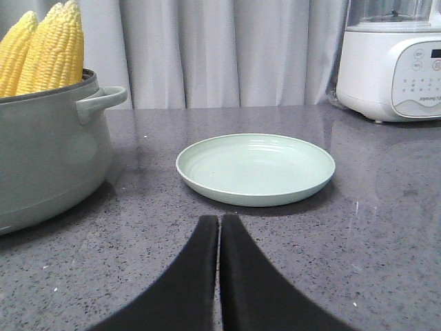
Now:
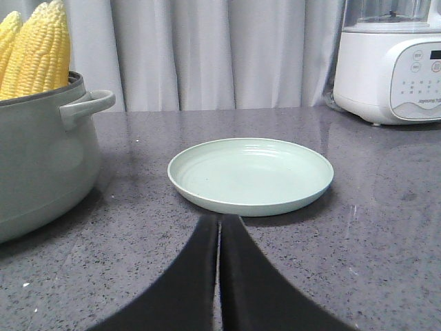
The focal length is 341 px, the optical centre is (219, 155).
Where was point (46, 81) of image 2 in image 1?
[62, 78]
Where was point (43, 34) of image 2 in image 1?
[59, 33]
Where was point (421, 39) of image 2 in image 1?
[422, 38]
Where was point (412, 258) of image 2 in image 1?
[409, 245]
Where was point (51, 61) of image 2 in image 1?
[66, 59]
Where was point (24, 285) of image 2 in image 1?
[44, 267]
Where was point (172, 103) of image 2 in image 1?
[179, 100]
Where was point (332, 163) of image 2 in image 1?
[334, 158]
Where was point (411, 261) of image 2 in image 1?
[407, 248]
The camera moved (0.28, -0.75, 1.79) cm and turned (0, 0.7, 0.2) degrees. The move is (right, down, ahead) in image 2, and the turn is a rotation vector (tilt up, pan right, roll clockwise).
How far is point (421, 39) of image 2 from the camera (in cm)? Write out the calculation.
Match in image 1: (422, 38)
Lens distortion: small
With the camera's turn undone = (422, 38) rotated by (0, -0.7, -0.2) degrees = (416, 38)
Parallax in x = 416 − 421 = -5 px, too small to triangulate
Depth by eye ≈ 55.6 cm
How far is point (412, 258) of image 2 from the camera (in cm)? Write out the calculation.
Match in image 1: (409, 245)
Lens distortion: small
With the camera's turn undone = (409, 245) rotated by (0, -0.7, -0.2) degrees = (404, 244)
Parallax in y = 244 − 258 = -14 px
Pixels from centre = 244 − 155 = 89 px
Depth = (focal length × move down − pixels from centre × move ahead) / parallax = (341 × (-0.75) − 89 × 1.79) / (-14) = (-255.75 − 159.31) / (-14) = -415.06 / (-14) = 29.6 cm
